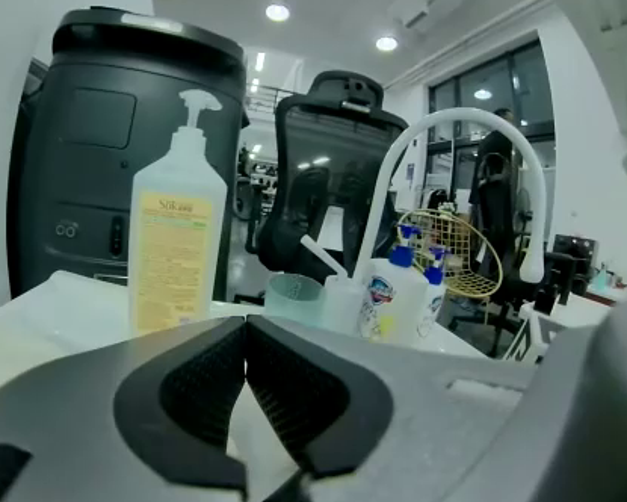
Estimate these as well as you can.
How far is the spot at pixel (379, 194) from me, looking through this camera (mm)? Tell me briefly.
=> From where the picture was taken, the spot at pixel (379, 194) is about 291 mm away.
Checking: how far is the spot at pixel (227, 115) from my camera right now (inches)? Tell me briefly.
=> Seen from the camera, the spot at pixel (227, 115) lies at a depth of 17.7 in.
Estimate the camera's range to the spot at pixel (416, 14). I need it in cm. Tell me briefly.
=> The distance from the camera to the spot at pixel (416, 14) is 312.4 cm.
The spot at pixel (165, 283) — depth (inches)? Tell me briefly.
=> The distance from the camera to the spot at pixel (165, 283) is 8.1 in.
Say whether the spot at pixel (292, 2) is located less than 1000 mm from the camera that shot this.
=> no
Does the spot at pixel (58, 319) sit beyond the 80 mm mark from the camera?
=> yes
